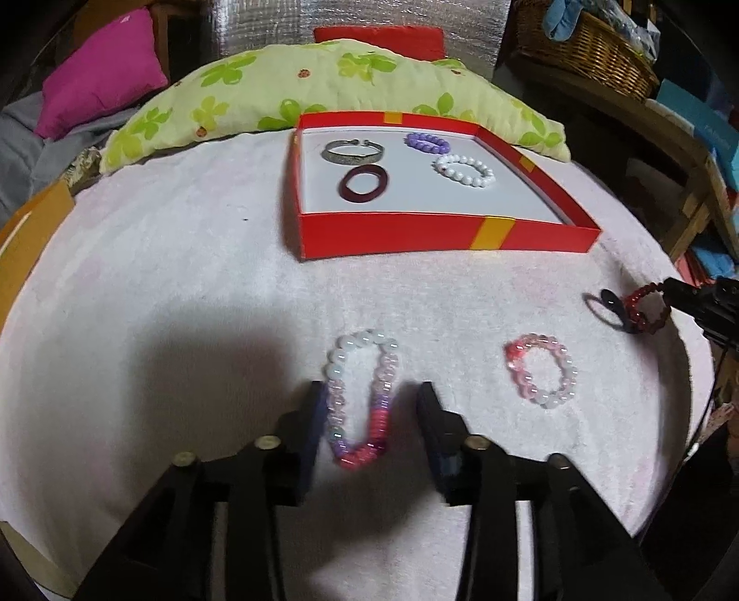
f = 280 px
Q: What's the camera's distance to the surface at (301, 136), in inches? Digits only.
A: 10.7
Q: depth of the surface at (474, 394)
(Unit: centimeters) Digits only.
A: 12.7
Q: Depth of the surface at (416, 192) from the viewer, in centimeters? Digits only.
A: 22.1
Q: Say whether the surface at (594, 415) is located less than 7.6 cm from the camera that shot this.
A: No
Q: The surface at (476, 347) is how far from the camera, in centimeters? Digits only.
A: 14.2
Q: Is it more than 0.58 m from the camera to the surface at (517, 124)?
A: No
